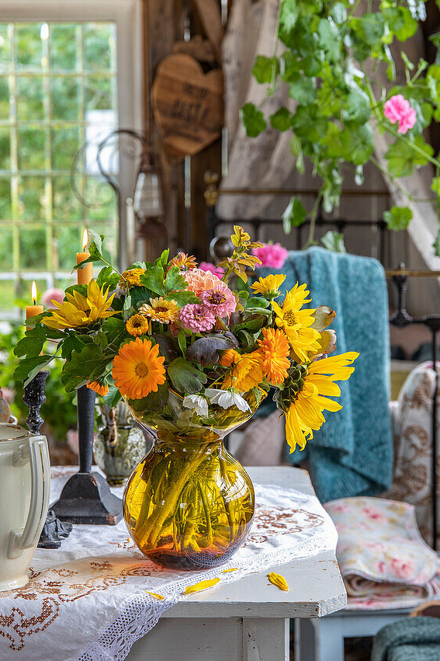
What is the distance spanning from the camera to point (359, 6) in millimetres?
2832

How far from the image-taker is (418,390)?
6.69 feet

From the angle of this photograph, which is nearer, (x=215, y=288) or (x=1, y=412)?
(x=215, y=288)

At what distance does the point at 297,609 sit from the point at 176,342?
0.30m

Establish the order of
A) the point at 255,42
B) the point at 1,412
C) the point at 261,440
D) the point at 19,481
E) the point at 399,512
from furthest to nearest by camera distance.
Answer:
1. the point at 255,42
2. the point at 261,440
3. the point at 399,512
4. the point at 1,412
5. the point at 19,481

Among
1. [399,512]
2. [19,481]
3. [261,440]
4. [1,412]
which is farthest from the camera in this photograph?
[261,440]

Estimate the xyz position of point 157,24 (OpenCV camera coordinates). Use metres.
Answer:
(-0.26, -1.24, 3.31)

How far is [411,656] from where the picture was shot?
53.8 inches

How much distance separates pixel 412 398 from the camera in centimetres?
205

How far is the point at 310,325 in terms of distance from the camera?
2.94 ft

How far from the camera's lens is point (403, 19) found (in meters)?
2.10

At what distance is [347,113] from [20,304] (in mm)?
973

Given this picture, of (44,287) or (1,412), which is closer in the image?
(1,412)

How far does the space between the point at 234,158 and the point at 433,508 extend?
159 cm

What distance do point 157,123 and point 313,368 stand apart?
2.58 m

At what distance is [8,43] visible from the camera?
3.43 meters

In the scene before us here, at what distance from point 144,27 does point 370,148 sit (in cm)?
161

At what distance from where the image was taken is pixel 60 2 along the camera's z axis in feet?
11.1

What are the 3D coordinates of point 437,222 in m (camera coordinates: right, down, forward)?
(0.65, -0.32, 2.46)

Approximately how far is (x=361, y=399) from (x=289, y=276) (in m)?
0.35

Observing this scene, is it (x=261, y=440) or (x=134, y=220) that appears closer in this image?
(x=261, y=440)

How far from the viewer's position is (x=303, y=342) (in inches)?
34.2

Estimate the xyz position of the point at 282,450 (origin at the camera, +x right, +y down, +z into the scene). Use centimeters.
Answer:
(17, 32, 220)
